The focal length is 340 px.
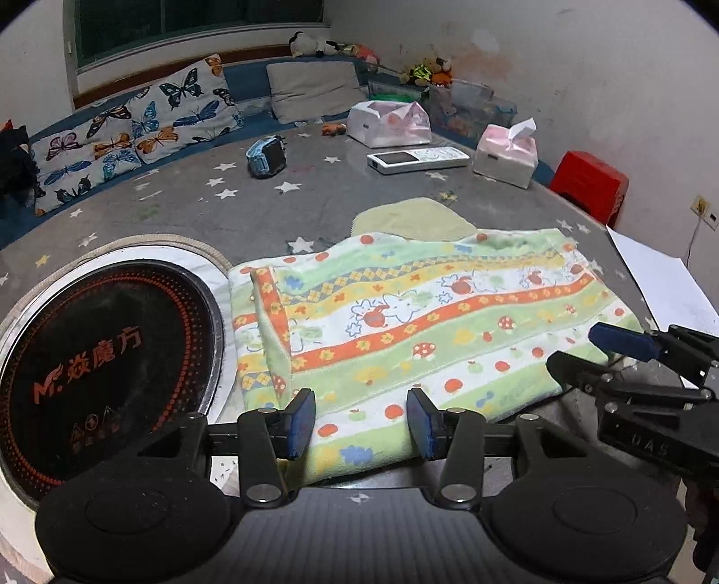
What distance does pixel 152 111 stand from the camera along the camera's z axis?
1.203 metres

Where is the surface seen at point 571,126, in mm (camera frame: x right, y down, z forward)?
(1046, -957, 1235)

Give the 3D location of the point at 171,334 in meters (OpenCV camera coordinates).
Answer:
(-0.136, 0.013, 0.213)

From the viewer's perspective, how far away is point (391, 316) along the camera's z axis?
0.207m

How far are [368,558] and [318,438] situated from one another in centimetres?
10.4

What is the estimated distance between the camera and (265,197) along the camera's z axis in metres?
0.340

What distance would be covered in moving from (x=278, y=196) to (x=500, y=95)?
70.16 inches

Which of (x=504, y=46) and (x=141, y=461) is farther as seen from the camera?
(x=504, y=46)

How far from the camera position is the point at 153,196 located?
0.346m

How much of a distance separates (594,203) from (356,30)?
2.196m

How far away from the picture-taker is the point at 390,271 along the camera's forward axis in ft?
0.761

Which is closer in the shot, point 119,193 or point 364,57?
point 119,193

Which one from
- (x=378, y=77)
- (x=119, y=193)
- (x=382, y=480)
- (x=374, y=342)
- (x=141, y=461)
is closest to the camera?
(x=141, y=461)

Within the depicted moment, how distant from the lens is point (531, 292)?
0.234 meters

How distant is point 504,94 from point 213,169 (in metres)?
1.758

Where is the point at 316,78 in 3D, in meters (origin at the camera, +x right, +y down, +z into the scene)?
(-0.273, -1.431, 1.635)

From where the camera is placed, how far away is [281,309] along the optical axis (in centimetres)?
20.3

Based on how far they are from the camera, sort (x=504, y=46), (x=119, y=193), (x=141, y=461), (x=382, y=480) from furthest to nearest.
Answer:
(x=504, y=46) → (x=119, y=193) → (x=382, y=480) → (x=141, y=461)

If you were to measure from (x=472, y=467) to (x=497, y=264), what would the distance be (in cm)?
21.6

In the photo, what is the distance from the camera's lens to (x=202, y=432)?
82mm

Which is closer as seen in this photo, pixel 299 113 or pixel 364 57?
pixel 299 113

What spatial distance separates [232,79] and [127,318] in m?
1.873

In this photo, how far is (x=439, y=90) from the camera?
4.771ft
